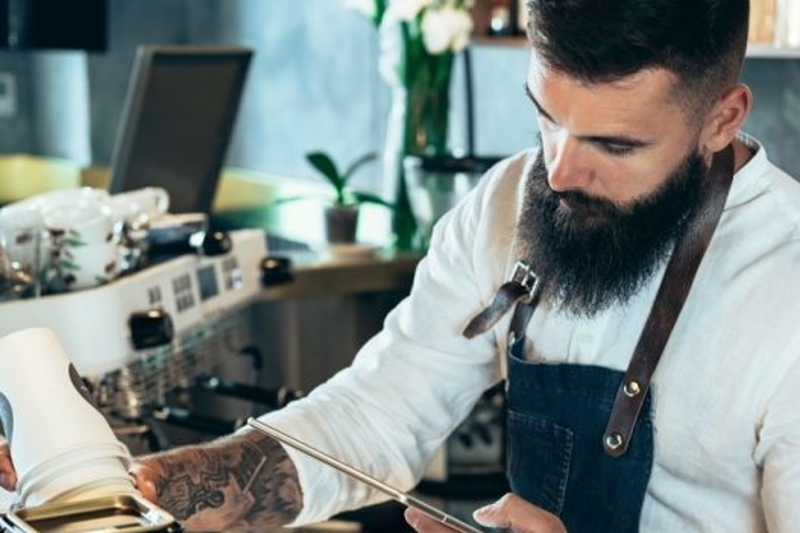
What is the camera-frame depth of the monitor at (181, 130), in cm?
320.1
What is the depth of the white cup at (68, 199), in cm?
220.1
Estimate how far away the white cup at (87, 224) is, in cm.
214.6
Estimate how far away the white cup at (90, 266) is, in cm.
215.0
